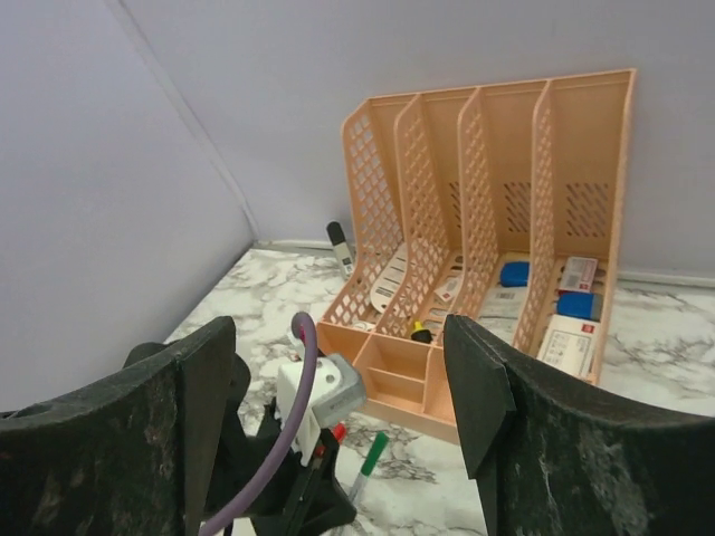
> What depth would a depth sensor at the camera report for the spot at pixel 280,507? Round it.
12 inches
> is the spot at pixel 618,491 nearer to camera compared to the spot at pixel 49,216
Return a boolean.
True
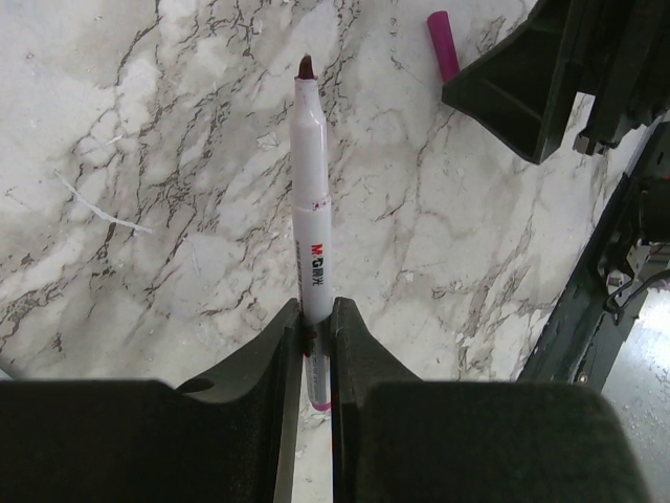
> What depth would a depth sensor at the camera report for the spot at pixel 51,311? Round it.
7 inches
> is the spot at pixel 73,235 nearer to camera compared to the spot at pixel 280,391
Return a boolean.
False
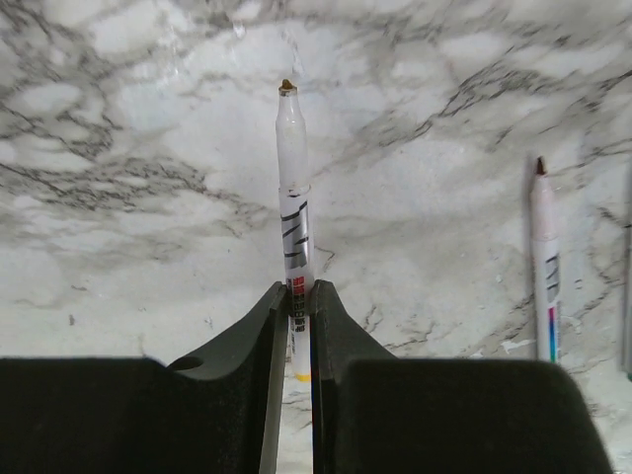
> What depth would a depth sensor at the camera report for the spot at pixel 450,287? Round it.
7 inches
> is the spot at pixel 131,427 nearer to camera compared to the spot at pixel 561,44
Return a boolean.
True
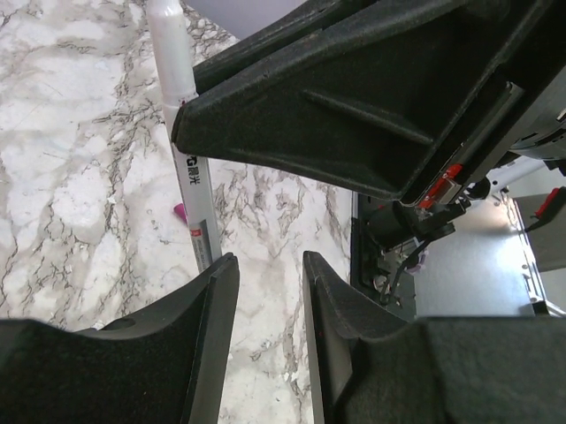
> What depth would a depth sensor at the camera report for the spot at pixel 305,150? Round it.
4 inches
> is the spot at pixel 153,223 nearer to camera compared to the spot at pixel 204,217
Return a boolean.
False
